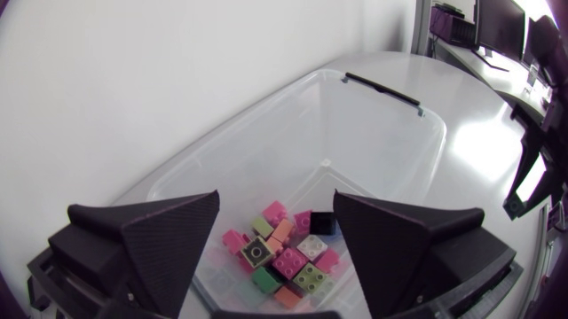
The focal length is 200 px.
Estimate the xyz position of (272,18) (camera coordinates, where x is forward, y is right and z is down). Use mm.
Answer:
(446, -9, -326)

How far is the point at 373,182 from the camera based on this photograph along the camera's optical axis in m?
0.307

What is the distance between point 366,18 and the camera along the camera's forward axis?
0.693m

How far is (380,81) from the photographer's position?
0.542 metres

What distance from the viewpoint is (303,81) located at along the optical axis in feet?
0.830

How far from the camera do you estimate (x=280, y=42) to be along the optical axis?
0.506 meters

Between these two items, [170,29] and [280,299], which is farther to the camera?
[170,29]

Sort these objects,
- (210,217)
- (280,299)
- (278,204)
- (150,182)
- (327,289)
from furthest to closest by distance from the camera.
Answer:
(150,182), (278,204), (327,289), (280,299), (210,217)

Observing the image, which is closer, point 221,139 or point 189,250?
point 189,250

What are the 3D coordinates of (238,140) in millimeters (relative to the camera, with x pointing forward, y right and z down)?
(212, -40, -4)

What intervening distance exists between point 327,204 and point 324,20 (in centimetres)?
56.7

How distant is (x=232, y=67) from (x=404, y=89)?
491 millimetres

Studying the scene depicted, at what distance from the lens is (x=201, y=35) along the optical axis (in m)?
0.362

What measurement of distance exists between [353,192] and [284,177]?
12.6 cm

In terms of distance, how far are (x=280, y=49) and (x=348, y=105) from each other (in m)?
0.343

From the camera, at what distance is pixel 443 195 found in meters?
0.270

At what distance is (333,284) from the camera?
0.225m

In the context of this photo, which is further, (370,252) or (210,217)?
(210,217)

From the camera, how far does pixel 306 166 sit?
1.083ft

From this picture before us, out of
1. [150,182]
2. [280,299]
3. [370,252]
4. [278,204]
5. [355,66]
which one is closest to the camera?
[370,252]

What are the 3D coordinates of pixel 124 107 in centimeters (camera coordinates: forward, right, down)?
(32.6, -31.2, -7.6)

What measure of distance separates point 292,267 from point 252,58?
0.461m

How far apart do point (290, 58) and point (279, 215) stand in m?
0.454
